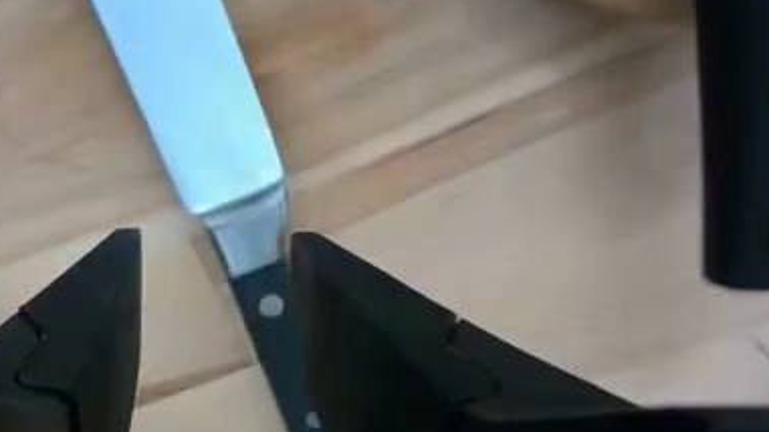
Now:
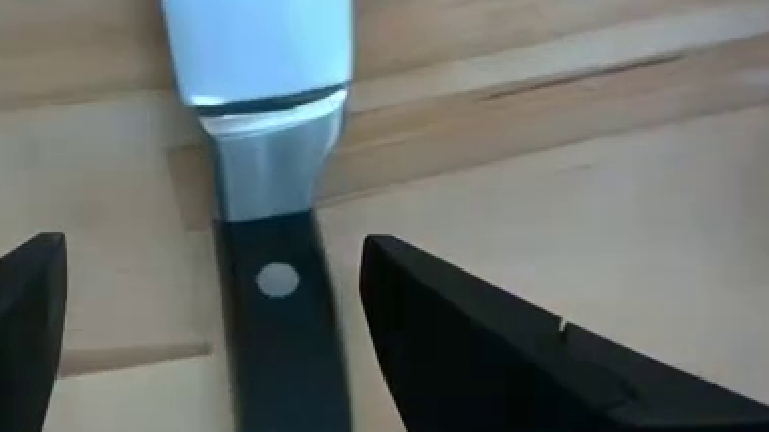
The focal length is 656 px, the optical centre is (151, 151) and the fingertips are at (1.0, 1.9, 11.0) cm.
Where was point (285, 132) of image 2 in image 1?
[254, 215]
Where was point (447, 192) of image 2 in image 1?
[370, 231]
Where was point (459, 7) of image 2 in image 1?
[342, 117]
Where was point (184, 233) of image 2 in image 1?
[213, 288]
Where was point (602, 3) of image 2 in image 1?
[432, 93]
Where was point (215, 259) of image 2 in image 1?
[234, 301]
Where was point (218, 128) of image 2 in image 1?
[213, 221]
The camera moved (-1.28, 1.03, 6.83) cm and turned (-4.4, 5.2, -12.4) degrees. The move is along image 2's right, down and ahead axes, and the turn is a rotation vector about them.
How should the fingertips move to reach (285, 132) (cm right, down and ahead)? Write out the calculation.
Same point in image 1: (254, 215)
Lens distortion: small
With the camera's turn undone = (254, 215) rotated by (4.4, -5.2, 12.4) degrees = (183, 178)
Shift in x = 183 − 285 = -102 px
Pixels from centre = 183 − 151 = 32 px
Depth = (focal length × move right − pixels from centre × move ahead) / shift = (656 × (-1.28) − 32 × 6.83) / (-102) = (-839.68 − 218.56) / (-102) = -1058.24 / (-102) = 10.4 cm
Right of the camera = (x − centre x) × depth / focal length = (285 − 151) × 10.4 / 656 = 2.1 cm
Down from the camera = (y − centre y) × depth / focal length = (132 − 151) × 10.4 / 656 = -0.3 cm
From the fingertips = (right, down, depth) − fingertips = (2.1, -0.3, 10.4) − (1.0, 1.9, 11.0) = (1.1, -2.2, -0.6) cm
If I closed now, would that point be between the fingertips? no
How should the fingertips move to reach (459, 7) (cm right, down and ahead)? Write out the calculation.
Same point in image 1: (342, 117)
Lens distortion: small
With the camera's turn undone = (342, 117) rotated by (4.4, -5.2, 12.4) degrees = (288, 103)
Shift in x = 288 − 459 = -171 px
Pixels from centre = 288 − 151 = 137 px
Depth = (focal length × move right − pixels from centre × move ahead) / shift = (656 × (-1.28) − 137 × 6.83) / (-171) = (-839.68 − 935.71) / (-171) = -1775.39 / (-171) = 10.4 cm
Right of the camera = (x − centre x) × depth / focal length = (459 − 151) × 10.4 / 656 = 4.9 cm
Down from the camera = (y − centre y) × depth / focal length = (7 − 151) × 10.4 / 656 = -2.3 cm
From the fingertips = (right, down, depth) − fingertips = (4.9, -2.3, 10.4) − (1.0, 1.9, 11.0) = (3.9, -4.2, -0.6) cm
If I closed now, would that point be between the fingertips? no
